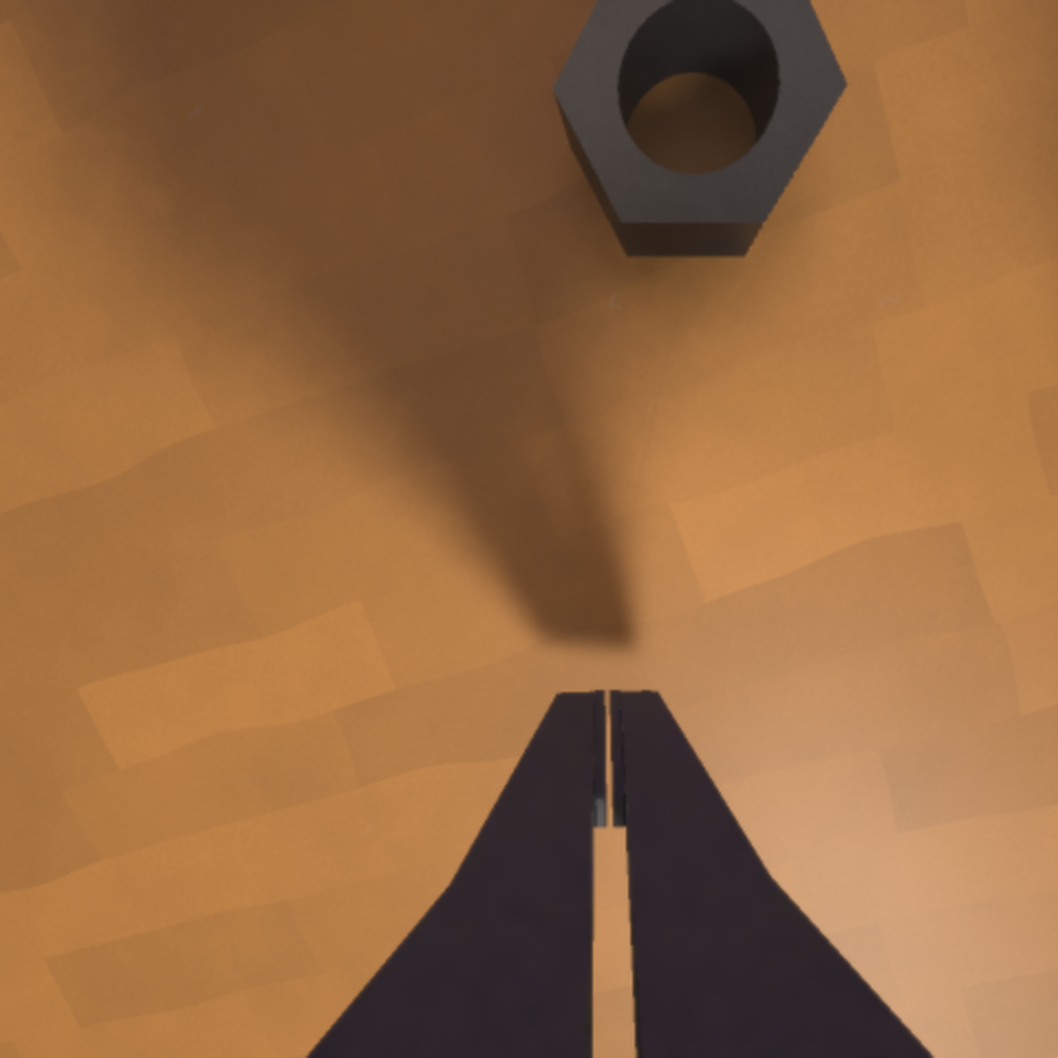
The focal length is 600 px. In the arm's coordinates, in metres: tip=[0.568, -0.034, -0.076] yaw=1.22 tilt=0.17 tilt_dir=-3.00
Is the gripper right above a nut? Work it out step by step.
Nut: pixel (719, 47)
Going straight down, the gripper lands at: (611, 680)
Gap right in the image ~ 0.018 m
Gap up in the image ~ 0.097 m
Image right, in the arm's axes = (cos(yaw), sin(yaw)) = (cos(1.22), sin(1.22)) = (0.344, 0.939)
Image up, in the arm's axes = (-sin(yaw), cos(yaw)) = (-0.939, 0.344)
Move = gap right * image right + gap up * image up = 0.018 * (0.344, 0.939) + 0.097 * (-0.939, 0.344) = (-0.085, 0.050) m
Goal = tip + move = (0.568, -0.034) + (-0.085, 0.050) = (0.483, 0.016) m
Distance to move = sqrt((-0.085)**2 + 0.050**2) = 0.099 m
Lined up (within 0.02 m)? 0.099 >= 0.02, so no
